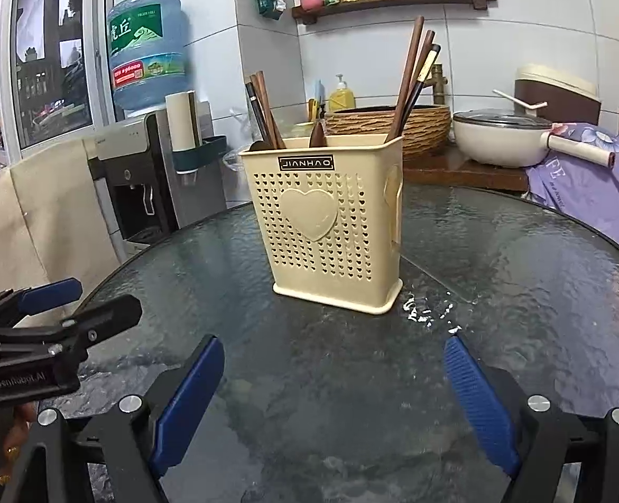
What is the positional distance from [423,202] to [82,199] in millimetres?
1057

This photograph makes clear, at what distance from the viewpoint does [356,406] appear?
0.690ft

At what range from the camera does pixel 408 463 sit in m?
0.16

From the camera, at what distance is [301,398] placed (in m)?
0.22

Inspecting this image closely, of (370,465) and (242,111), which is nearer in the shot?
(370,465)

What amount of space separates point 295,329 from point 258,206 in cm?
12.2

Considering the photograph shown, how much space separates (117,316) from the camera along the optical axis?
14.4cm

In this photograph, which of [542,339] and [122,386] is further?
[122,386]

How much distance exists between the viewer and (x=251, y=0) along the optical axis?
83.6cm

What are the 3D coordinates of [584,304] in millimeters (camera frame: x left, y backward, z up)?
(-279, -241, -57)

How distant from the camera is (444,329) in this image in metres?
0.26

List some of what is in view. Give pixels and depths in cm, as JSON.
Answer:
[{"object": "pan", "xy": [497, 137], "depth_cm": 63.7}]

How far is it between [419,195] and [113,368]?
1.846ft

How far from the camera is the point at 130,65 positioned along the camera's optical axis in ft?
2.48

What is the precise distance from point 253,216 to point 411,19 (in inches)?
38.02

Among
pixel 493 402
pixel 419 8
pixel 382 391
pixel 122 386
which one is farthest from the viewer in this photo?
pixel 419 8

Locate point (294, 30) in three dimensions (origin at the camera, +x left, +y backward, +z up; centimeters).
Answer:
(7.5, -109.2, 88.6)

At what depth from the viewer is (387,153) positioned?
23.5cm
